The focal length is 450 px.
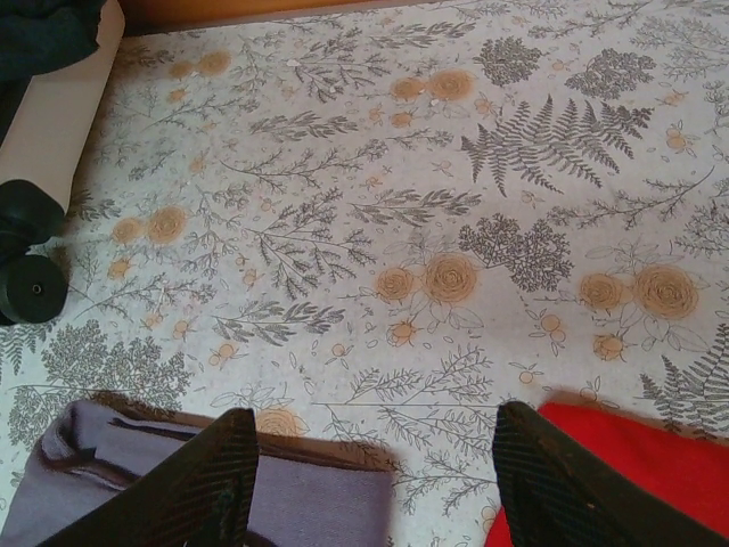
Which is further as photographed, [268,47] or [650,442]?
[268,47]

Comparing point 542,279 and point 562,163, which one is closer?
point 542,279

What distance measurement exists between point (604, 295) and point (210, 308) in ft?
0.971

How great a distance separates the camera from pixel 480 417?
0.948ft

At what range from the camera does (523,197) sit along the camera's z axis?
13.70 inches

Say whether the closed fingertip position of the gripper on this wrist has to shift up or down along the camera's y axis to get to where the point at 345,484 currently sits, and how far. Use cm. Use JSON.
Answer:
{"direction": "down", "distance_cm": 9.0}

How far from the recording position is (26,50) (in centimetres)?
33.2

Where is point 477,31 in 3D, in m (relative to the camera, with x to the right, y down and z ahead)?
(0.109, -0.241, 0.431)

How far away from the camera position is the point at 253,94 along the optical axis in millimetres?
450

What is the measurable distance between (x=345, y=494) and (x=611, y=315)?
0.688ft

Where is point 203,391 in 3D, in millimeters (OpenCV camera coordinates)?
(-122, 85, 330)

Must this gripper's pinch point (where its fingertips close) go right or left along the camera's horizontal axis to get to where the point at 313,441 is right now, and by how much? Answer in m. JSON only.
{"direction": "left", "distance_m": 0.038}

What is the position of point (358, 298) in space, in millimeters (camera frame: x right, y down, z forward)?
(-6, 15, 338)

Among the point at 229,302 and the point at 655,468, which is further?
the point at 229,302

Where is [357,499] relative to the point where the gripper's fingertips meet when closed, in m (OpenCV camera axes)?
(-0.007, 0.097, 0.161)

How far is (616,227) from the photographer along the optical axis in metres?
0.325

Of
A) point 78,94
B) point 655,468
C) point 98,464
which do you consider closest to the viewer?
point 655,468

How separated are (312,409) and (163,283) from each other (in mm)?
173

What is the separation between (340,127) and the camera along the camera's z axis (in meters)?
0.412

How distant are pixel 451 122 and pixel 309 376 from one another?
0.249 meters

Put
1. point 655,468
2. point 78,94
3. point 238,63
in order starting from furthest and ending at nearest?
point 238,63
point 78,94
point 655,468

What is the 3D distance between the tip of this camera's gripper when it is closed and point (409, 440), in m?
0.210

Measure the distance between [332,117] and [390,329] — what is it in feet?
0.711

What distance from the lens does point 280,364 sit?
1.075 feet

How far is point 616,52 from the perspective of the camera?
1.280ft

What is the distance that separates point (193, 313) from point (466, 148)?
0.265 metres

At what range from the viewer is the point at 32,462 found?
29.1 centimetres
